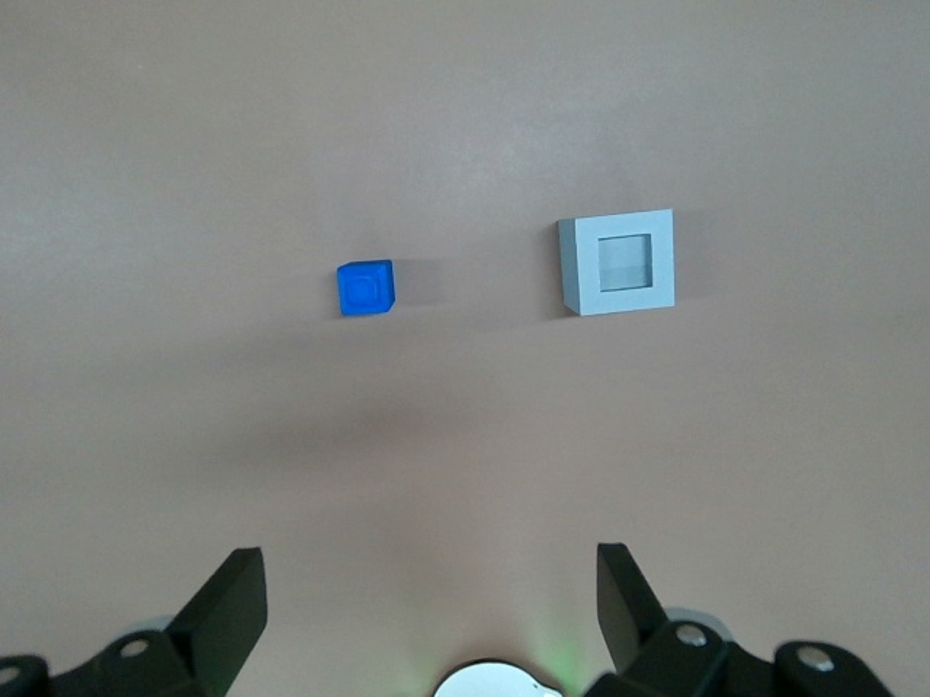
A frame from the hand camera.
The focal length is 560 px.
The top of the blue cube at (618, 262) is 8.1 centimeters above the work surface.
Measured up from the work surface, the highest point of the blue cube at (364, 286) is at 8.4 centimeters.
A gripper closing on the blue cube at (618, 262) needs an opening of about 10.3 centimeters.
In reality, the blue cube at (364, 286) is 5.1 centimeters wide.
